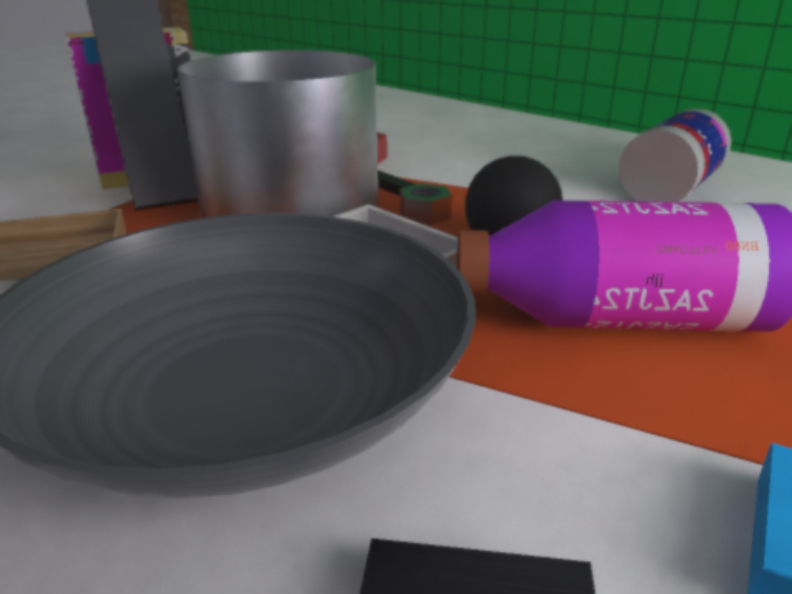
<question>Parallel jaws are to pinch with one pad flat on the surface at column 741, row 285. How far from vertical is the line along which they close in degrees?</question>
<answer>approximately 79 degrees</answer>
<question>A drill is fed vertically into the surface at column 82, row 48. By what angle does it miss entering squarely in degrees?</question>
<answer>approximately 90 degrees</answer>
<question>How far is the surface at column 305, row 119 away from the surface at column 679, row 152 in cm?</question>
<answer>approximately 25 centimeters</answer>
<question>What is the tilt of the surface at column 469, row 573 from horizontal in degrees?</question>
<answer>approximately 0 degrees</answer>
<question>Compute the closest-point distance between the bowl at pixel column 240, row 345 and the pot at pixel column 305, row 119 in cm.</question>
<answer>approximately 5 centimeters</answer>
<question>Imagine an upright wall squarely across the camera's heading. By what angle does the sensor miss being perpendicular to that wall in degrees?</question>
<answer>approximately 61 degrees</answer>
